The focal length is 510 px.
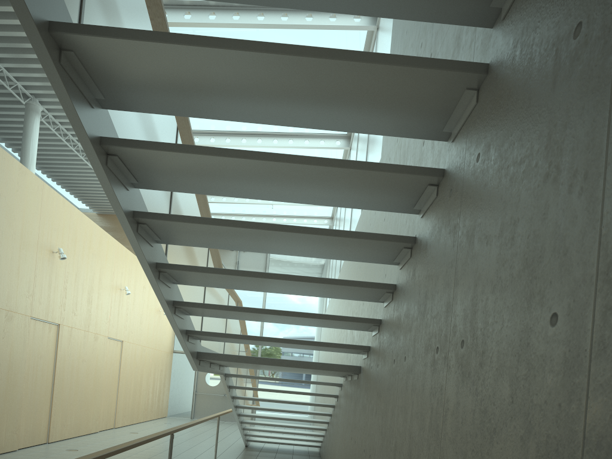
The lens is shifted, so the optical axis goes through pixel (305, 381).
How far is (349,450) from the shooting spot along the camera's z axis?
4982 millimetres

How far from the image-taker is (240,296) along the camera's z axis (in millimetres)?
16496

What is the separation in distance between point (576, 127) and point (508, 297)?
0.44 metres

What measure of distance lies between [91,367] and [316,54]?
942cm

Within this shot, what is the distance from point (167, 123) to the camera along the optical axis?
10.6 feet

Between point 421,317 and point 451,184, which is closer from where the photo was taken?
point 451,184

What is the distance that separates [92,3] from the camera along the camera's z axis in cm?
208

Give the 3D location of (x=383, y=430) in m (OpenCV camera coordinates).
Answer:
(0.49, 0.31, 3.20)

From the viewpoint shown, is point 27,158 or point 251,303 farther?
point 251,303

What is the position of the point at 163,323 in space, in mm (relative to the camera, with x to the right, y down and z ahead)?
(-4202, -1723, 14967)

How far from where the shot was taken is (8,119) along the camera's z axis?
8275 mm

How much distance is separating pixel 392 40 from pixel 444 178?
3.09 meters

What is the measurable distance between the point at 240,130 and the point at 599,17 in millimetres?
9565

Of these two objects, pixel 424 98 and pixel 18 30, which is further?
pixel 18 30

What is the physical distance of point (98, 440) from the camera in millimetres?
9519

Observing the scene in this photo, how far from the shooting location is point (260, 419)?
16468mm

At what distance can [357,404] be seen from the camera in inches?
184

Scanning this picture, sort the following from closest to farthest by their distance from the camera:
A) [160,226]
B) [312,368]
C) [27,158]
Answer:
[160,226], [312,368], [27,158]

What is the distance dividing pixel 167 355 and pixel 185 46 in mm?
14471

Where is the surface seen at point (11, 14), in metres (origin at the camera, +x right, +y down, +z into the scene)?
(-3.40, -4.23, 5.85)

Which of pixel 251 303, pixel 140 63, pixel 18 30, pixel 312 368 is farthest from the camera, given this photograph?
pixel 251 303

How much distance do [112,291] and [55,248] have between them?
8.45 ft

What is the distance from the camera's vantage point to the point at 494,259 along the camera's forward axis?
5.03 feet
